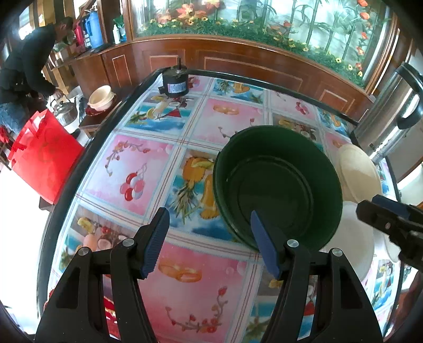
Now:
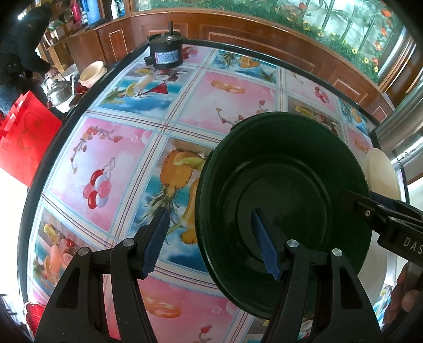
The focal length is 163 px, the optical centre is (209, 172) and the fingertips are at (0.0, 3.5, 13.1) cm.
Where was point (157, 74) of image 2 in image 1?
[170, 101]
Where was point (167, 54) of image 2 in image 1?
[177, 85]
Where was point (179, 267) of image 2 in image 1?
[200, 236]
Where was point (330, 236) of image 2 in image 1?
[312, 216]
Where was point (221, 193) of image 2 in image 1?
[225, 184]
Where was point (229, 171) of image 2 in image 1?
[229, 169]
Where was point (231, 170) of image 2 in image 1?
[232, 168]
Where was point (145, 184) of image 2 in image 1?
[172, 181]
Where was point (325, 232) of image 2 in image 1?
[308, 213]
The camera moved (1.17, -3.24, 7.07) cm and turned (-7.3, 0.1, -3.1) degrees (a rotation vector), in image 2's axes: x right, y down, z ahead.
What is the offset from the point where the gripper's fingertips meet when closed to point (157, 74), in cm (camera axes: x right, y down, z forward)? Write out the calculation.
Same point in image 1: (170, 101)
Lens distortion: too large to triangulate
Depth by eye ≈ 23.0 cm
Right of the camera ≈ -8.8 cm
Down from the camera ≈ -16.6 cm
From the fingertips = (right, down, depth) - fingertips = (-8.8, -16.6, 23.0) - (0.0, 3.5, 13.1) = (-8.8, -20.1, 9.9) cm
Between the fingers? no
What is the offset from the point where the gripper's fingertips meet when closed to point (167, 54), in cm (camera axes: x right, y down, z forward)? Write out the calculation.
Same point in image 1: (177, 85)
Lens distortion: too large to triangulate
Depth by eye ≈ 20.8 cm
Right of the camera ≈ -6.9 cm
Down from the camera ≈ -19.3 cm
From the fingertips = (right, down, depth) - fingertips = (-6.9, -19.3, 20.8) - (0.0, 3.5, 13.1) = (-6.9, -22.8, 7.7) cm
Between the fingers? no
